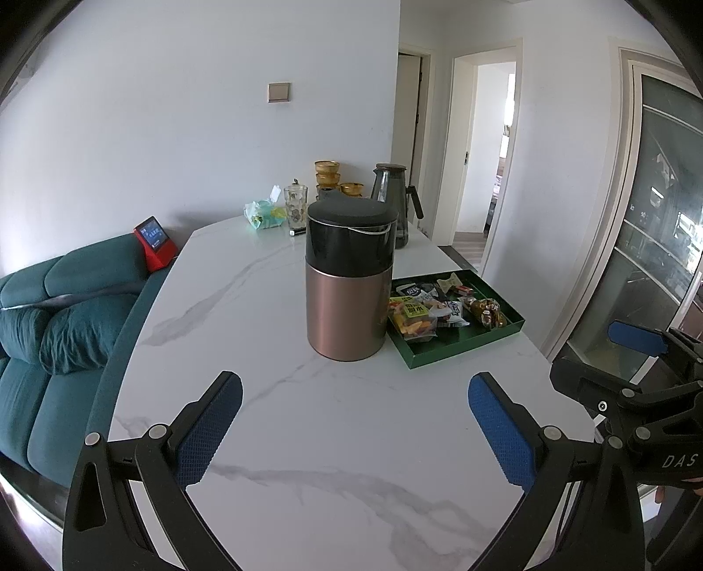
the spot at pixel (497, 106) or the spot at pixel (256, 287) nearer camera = the spot at pixel (256, 287)
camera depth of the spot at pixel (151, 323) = 474 mm
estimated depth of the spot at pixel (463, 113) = 1882 mm
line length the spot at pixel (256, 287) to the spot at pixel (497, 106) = 2829 mm
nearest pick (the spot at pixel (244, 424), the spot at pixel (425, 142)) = the spot at pixel (244, 424)
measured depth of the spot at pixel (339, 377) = 416 mm
